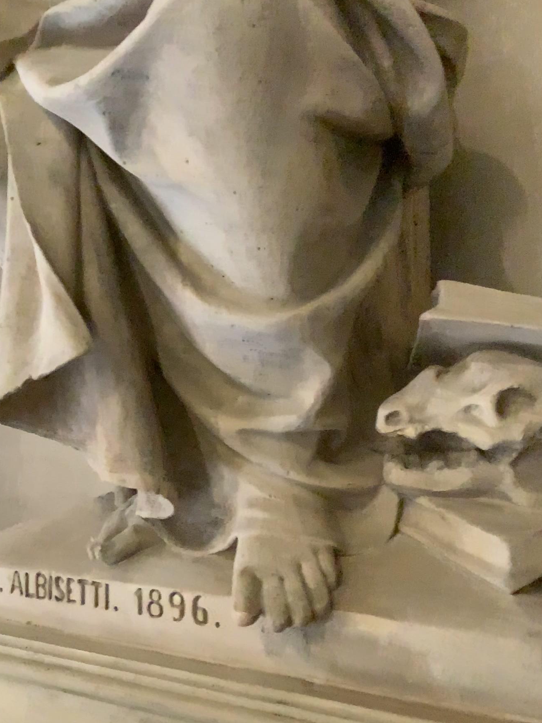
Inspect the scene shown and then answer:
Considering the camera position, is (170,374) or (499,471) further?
(170,374)

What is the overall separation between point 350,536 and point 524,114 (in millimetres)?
1350

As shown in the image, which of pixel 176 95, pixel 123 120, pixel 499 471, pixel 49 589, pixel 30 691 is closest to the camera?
pixel 176 95

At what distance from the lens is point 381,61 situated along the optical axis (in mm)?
1236

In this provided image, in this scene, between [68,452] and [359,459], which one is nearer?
[359,459]

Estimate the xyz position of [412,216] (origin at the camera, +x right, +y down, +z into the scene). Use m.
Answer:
(0.37, -0.37, 1.71)

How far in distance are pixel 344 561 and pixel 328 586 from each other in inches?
3.8

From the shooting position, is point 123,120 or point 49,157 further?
point 49,157

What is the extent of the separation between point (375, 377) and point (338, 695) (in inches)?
26.2

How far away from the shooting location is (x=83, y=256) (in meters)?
1.26

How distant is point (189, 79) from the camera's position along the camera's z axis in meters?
1.02

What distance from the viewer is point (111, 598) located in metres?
1.39

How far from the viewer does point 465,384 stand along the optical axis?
48.6 inches

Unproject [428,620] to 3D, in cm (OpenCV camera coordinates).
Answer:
(26, 43, 110)

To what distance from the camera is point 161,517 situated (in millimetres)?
1363

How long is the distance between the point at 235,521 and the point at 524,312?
2.27 feet

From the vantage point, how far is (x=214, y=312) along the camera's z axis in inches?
46.8

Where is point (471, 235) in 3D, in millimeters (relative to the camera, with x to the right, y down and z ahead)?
(613, -386, 2032)

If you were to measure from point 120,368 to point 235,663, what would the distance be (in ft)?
1.96

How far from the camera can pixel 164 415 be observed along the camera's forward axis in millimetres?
1455

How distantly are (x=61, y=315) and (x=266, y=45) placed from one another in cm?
57

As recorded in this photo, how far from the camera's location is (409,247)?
5.57ft

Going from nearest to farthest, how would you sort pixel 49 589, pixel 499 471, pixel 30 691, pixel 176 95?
1. pixel 176 95
2. pixel 499 471
3. pixel 30 691
4. pixel 49 589
